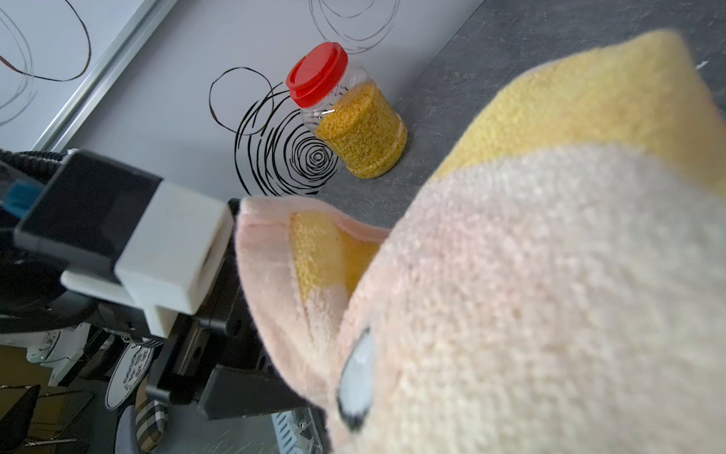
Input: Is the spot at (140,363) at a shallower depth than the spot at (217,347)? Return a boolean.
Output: false
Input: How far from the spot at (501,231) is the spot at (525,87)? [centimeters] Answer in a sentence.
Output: My estimate is 3.4 cm.
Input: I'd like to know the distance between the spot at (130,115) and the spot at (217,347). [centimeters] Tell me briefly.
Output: Around 57.3 cm, point to point.
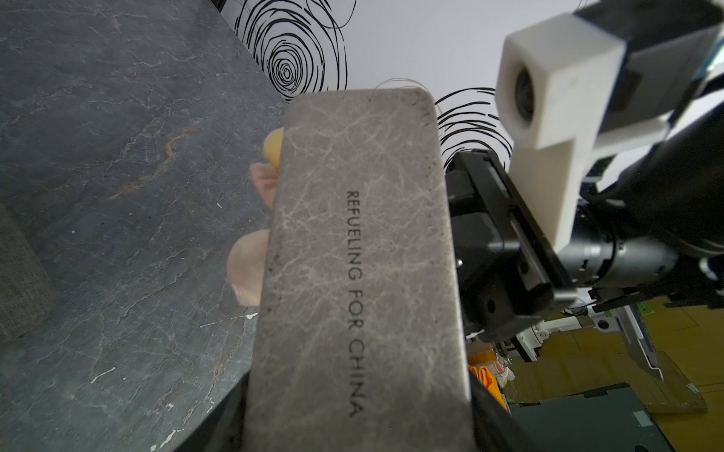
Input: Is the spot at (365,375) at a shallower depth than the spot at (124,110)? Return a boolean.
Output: true
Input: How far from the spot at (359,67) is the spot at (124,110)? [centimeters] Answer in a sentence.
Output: My estimate is 45.1 cm.
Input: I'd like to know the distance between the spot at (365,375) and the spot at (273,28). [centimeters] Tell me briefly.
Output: Around 75.8 cm, point to point.
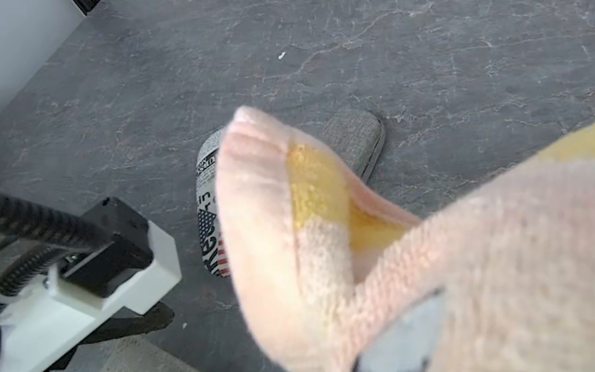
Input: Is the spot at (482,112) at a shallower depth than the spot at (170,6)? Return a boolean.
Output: true
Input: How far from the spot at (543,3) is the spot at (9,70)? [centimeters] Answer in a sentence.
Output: My estimate is 82.8 cm.
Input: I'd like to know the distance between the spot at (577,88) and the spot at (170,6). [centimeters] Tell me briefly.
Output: Around 63.9 cm, point to point.
